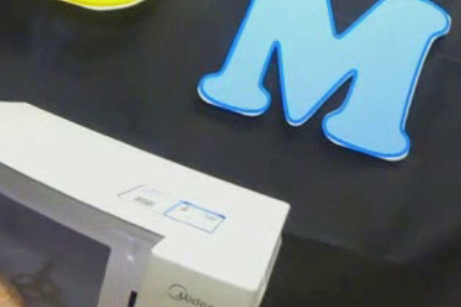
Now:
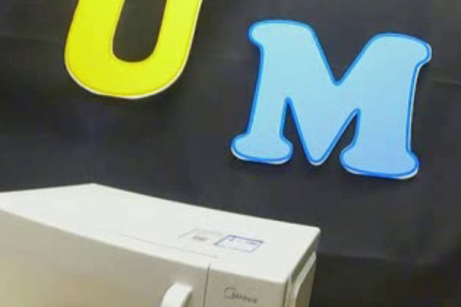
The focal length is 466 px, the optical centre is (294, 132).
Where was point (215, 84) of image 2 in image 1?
[196, 10]
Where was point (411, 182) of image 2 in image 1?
[397, 165]
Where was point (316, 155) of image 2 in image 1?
[296, 114]
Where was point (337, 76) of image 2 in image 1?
[339, 29]
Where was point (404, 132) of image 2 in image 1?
[401, 107]
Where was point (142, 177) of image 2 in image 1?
[84, 108]
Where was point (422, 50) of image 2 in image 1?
[440, 20]
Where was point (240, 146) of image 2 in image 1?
[209, 88]
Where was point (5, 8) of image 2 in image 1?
out of view
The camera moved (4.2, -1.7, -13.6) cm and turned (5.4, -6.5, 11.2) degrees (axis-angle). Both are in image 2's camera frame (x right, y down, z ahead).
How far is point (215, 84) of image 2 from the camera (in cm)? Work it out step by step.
In image 1: (196, 10)
Lens distortion: too large to triangulate
Estimated depth ≈ 86.8 cm
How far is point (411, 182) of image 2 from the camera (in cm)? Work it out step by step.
In image 1: (397, 165)
Lens distortion: too large to triangulate
Estimated depth ≈ 81.5 cm
